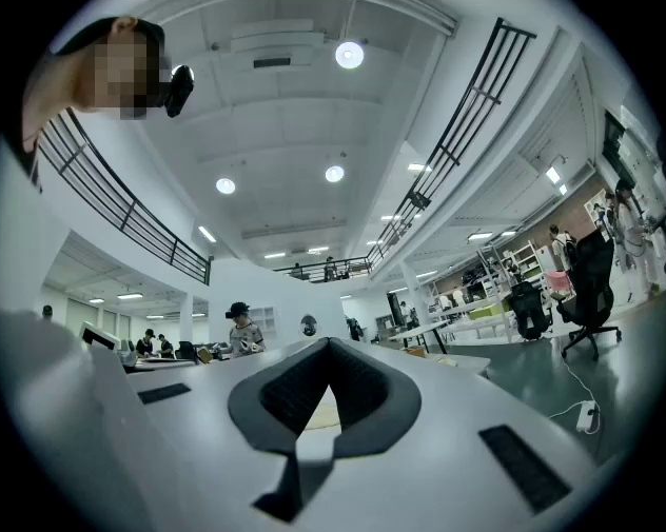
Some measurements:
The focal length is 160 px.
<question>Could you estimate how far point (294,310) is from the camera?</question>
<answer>About 4.277 m.</answer>
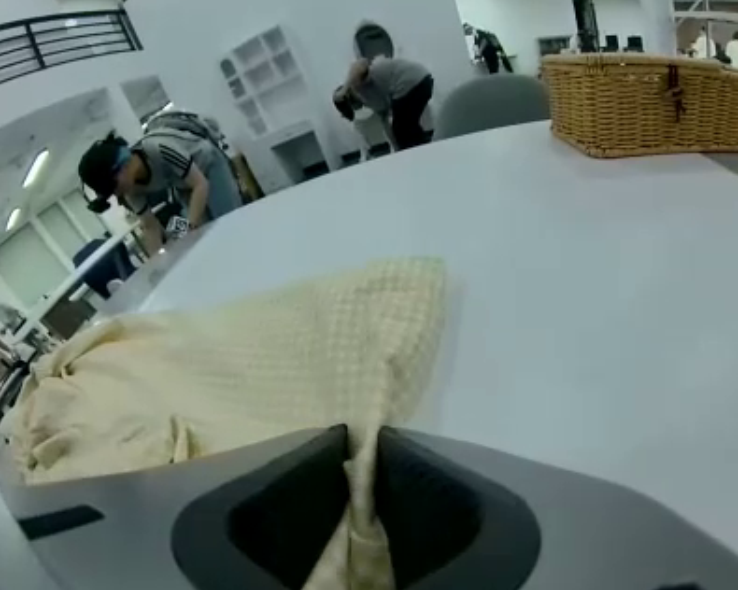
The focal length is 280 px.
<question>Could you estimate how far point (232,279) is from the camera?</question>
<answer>About 0.292 m.</answer>
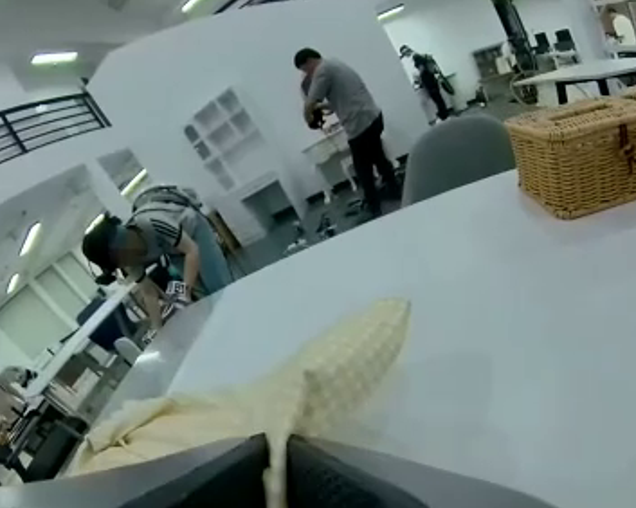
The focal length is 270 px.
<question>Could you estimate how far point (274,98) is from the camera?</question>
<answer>About 3.303 m.</answer>
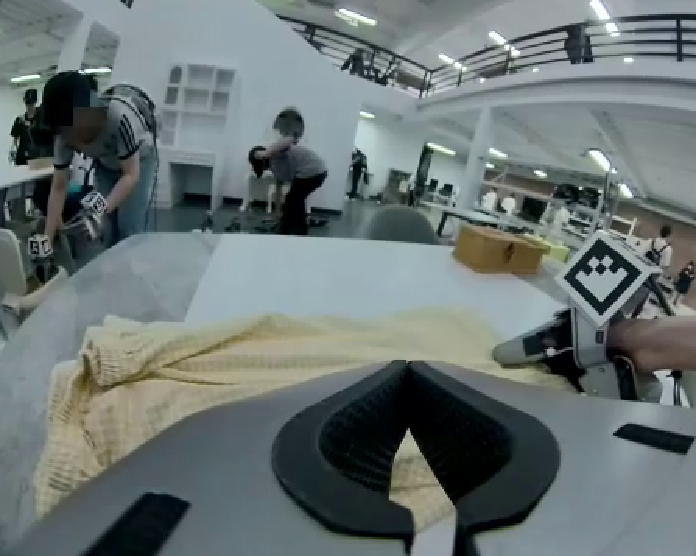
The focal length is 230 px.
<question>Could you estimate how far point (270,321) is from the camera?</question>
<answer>About 0.249 m.</answer>
